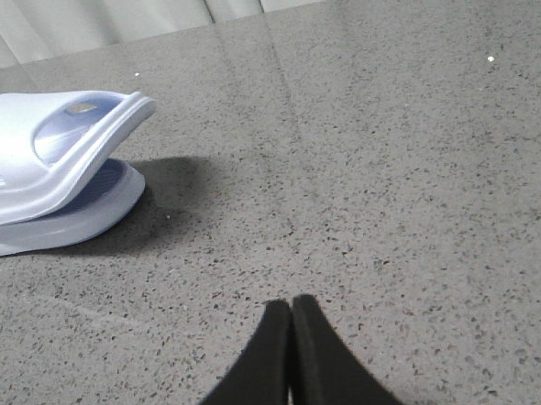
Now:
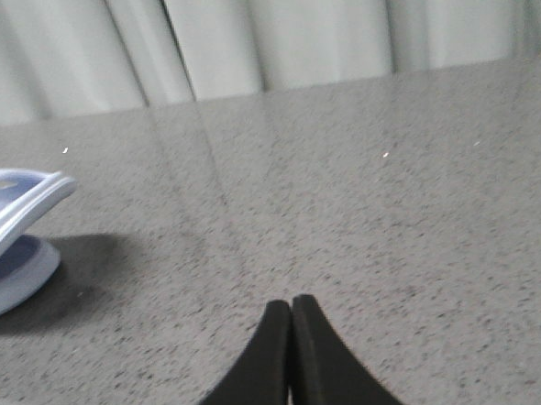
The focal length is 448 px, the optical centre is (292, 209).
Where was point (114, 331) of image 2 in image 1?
[206, 253]
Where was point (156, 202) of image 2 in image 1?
[233, 122]
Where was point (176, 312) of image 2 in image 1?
[266, 236]
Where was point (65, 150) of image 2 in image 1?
[137, 74]
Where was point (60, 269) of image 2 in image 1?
[147, 193]
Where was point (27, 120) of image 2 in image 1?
[97, 45]
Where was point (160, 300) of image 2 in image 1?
[248, 223]
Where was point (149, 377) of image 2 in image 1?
[247, 298]
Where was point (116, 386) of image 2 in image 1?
[216, 306]
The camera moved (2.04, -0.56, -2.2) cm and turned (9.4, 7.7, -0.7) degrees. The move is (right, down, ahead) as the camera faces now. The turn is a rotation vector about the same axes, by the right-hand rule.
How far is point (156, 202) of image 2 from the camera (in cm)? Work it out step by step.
In image 1: (233, 122)
Lens distortion: small
With the camera's turn undone = (233, 122) rotated by (-9.4, -7.7, 0.7) degrees = (172, 194)
Shift in x = 172 − 156 = 16 px
Pixels from centre = 172 − 292 = -120 px
Depth = (focal length × move right − pixels from centre × move ahead) / shift = (448 × 2.04 − (-120) × (-2.2)) / 16 = (913.92 − 264) / 16 = 649.92 / 16 = 40.6 cm
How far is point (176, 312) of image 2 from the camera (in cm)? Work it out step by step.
In image 1: (266, 236)
Lens distortion: small
With the camera's turn undone = (266, 236) rotated by (-9.4, -7.7, 0.7) degrees = (202, 312)
Shift in x = 202 − 176 = 26 px
Pixels from centre = 202 − 292 = -90 px
Depth = (focal length × move right − pixels from centre × move ahead) / shift = (448 × 2.04 − (-90) × (-2.2)) / 26 = (913.92 − 198) / 26 = 715.92 / 26 = 27.5 cm
